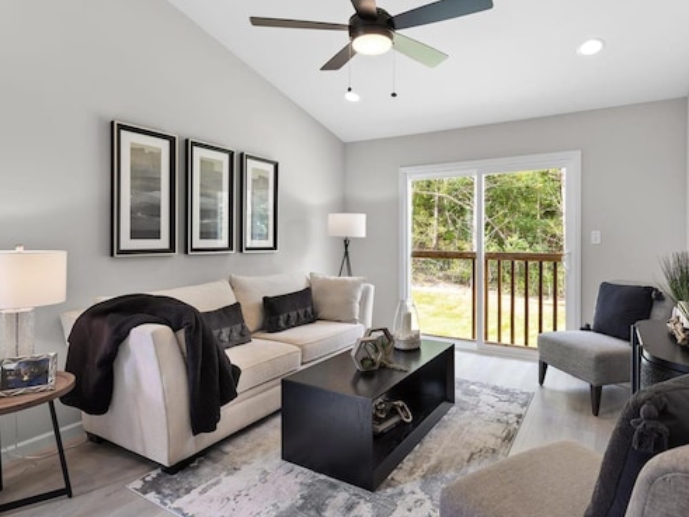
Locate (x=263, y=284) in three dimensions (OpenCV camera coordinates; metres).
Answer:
(-0.68, 0.21, 3.55)

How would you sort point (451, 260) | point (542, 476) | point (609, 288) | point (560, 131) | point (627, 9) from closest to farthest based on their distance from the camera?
point (542, 476)
point (627, 9)
point (609, 288)
point (560, 131)
point (451, 260)

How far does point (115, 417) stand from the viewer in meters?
2.31

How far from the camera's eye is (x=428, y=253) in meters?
4.44

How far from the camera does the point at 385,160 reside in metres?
4.61

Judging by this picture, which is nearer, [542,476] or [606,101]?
[542,476]

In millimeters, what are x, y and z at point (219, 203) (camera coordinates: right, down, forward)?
(-1028, -470, 3484)

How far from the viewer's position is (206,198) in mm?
3375

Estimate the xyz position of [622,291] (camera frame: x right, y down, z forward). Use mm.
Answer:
(2092, 246, 2905)

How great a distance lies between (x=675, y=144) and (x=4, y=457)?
4.99 meters

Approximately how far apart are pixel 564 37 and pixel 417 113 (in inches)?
60.0

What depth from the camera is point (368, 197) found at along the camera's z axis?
475 centimetres

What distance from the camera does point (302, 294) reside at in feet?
12.0

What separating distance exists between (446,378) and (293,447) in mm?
1171

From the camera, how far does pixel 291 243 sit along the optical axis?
13.9 ft

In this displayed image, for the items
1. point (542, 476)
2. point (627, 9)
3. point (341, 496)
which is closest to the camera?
point (542, 476)

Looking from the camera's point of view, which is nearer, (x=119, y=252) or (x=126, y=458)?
(x=126, y=458)

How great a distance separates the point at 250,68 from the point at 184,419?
291 centimetres

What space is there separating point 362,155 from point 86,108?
2832mm

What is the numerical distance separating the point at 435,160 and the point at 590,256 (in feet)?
5.84

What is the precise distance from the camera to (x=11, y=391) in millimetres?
1913

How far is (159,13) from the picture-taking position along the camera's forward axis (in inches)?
116
